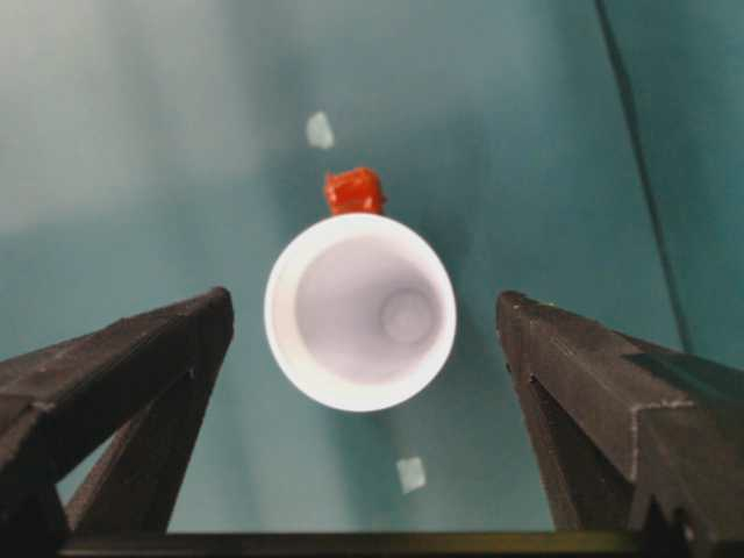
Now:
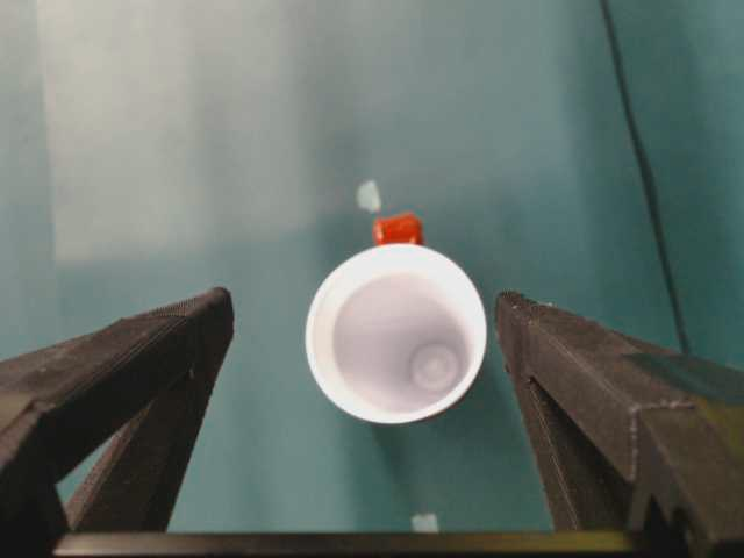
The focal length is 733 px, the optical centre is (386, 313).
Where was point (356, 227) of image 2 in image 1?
[308, 169]
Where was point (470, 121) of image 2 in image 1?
[423, 34]
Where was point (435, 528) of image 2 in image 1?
[421, 473]
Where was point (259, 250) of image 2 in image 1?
[207, 203]
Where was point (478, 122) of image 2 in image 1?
[432, 35]
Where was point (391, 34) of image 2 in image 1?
out of view
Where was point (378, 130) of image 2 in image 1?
[321, 54]
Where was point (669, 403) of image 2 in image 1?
on the gripper
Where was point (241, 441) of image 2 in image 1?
[215, 405]
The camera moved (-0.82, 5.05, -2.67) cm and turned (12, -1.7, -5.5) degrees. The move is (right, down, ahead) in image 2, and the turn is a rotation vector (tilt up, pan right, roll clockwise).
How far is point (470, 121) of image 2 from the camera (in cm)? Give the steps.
Same point in image 1: (423, 34)
Lens distortion: small
Without the rotation = (423, 34) rotated by (-12, 1.7, 5.5) degrees = (460, 204)
Shift in y = 204 − 121 = 83 px
Pixels from centre = 204 − 313 = -109 px
Depth = (focal length × move down − pixels from centre × move ahead) / shift = (733 × 5.05 − (-109) × (-2.67)) / 83 = (3701.65 − 291.03) / 83 = 3410.62 / 83 = 41.1 cm
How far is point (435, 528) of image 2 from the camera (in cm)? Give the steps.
Same point in image 1: (421, 473)
Lens distortion: small
Without the rotation = (421, 473) rotated by (-12, 1.7, 5.5) degrees = (422, 648)
Shift in y = 648 − 528 = 120 px
Pixels from centre = 648 − 313 = 335 px
Depth = (focal length × move down − pixels from centre × move ahead) / shift = (733 × 5.05 − 335 × (-2.67)) / 120 = (3701.65 − (-894.45)) / 120 = 4596.1 / 120 = 38.3 cm
